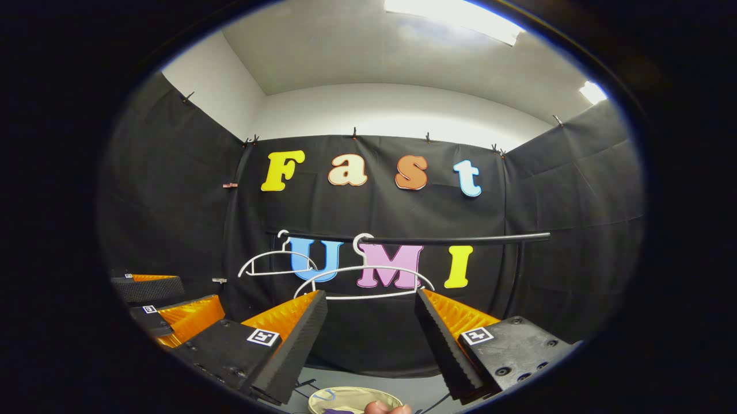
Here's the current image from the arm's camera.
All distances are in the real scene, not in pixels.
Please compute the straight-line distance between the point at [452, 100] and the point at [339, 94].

1.23 metres.

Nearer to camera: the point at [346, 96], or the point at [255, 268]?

The point at [255, 268].

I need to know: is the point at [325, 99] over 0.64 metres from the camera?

Yes.

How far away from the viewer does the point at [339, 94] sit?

1.60 metres.

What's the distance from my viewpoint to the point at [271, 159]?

1.06 metres.

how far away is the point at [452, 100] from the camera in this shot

1.51 metres.

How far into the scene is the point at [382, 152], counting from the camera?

1.08 metres.

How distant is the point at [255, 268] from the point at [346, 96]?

1.95 metres.

